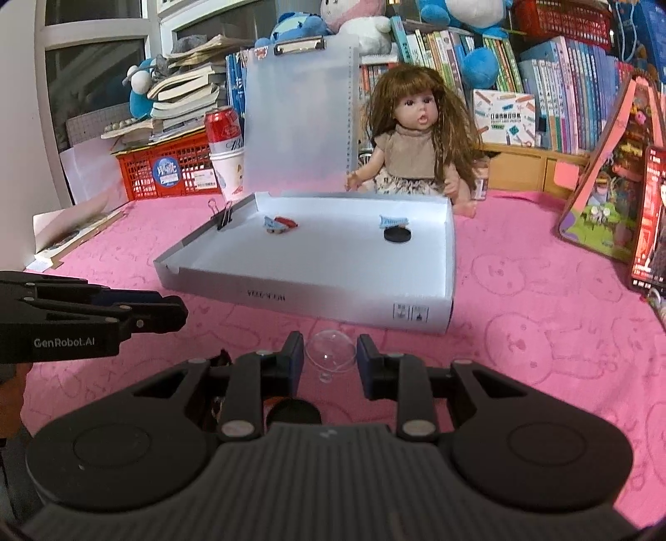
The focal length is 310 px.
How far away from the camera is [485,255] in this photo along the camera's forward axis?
12.71 inches

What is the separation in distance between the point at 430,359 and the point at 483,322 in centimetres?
6.5

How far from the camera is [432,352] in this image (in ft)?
0.70

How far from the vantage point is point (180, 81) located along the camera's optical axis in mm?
529

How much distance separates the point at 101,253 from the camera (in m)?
0.44

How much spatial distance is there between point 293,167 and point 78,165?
0.59 meters

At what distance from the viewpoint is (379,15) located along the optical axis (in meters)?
0.48

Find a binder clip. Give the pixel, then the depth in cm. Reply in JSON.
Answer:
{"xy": [222, 217], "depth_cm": 40.8}

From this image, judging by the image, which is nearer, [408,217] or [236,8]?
[408,217]

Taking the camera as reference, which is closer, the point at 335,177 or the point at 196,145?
the point at 335,177

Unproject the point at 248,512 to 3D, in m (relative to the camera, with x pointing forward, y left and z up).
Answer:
(0.035, 0.012, -0.037)

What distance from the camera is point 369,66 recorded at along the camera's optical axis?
1.563ft

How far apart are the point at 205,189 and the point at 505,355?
0.66 meters

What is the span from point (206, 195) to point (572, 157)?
752mm

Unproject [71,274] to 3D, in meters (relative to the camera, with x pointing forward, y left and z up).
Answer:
(0.383, 0.430, -0.014)

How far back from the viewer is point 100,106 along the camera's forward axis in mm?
611

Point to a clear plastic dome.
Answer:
[330,352]

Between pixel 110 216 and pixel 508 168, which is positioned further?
pixel 110 216

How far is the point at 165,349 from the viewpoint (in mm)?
236
